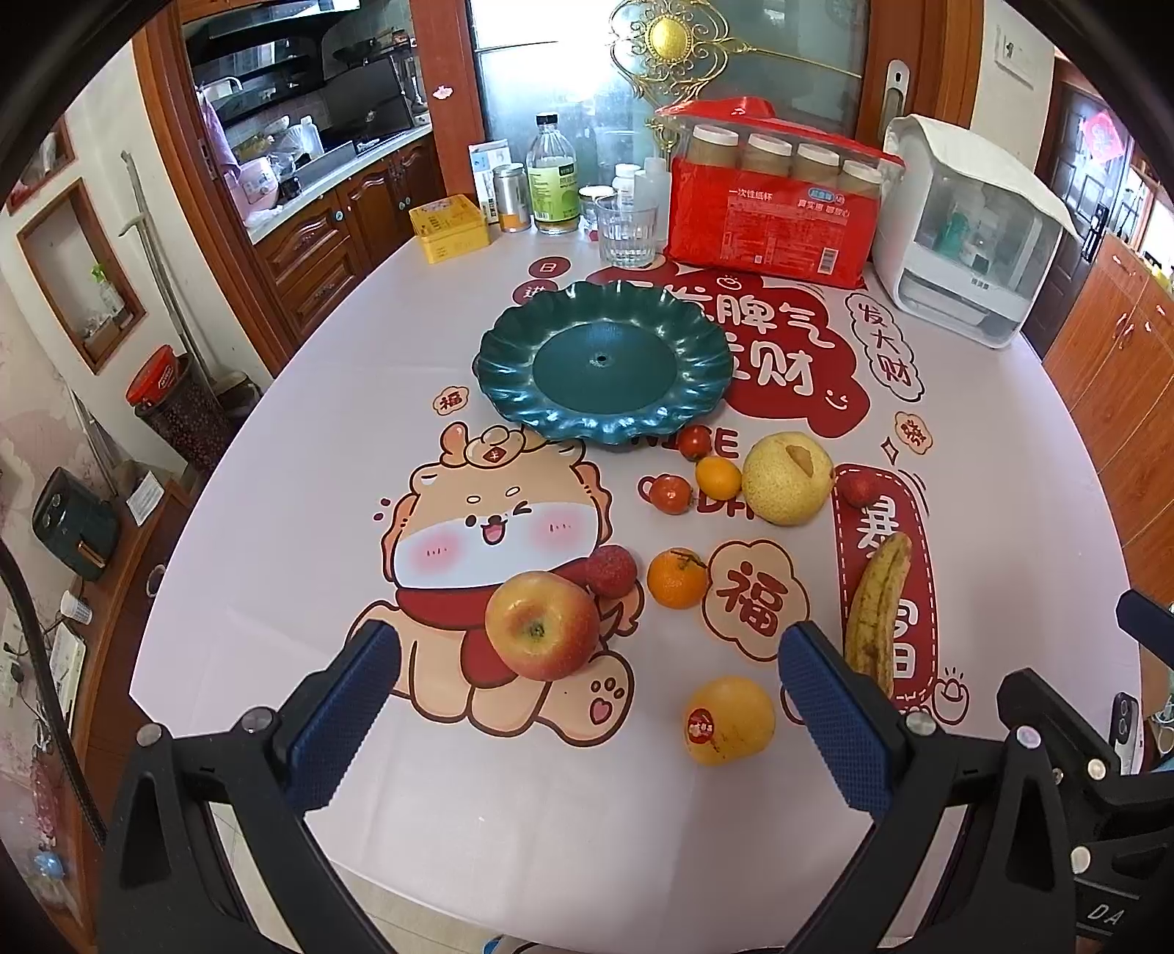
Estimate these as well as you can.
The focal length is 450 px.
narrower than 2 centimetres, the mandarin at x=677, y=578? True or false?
False.
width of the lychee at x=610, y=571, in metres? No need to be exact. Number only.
0.03
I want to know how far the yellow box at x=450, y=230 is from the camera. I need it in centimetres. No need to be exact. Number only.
56
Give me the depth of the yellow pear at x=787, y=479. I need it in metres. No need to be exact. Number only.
0.28
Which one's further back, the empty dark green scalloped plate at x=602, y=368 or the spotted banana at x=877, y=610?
empty dark green scalloped plate
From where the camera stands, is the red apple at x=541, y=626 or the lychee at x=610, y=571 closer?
red apple
